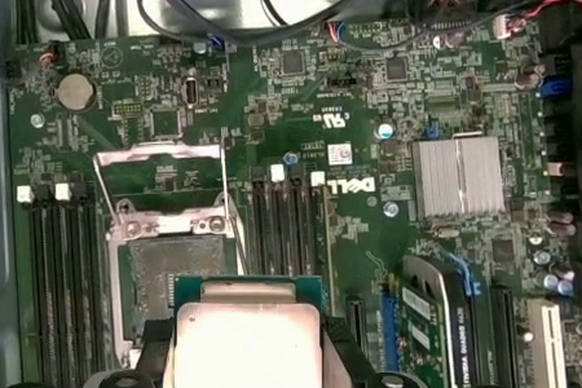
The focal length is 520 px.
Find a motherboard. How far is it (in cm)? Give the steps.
Location: (392, 175)
Endpoints: (16, 242), (572, 226)
Size in pixels = √((572 − 16)² + (242 − 226)²) = 556 px
Physical size ≈ 30.5 cm
Distance from the camera = focal length × physical size ÷ size in pixels = 520 × 30.5 ÷ 556 = 28.5 cm
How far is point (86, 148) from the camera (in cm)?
28.9
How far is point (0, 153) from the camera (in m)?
0.281
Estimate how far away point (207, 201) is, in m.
0.287
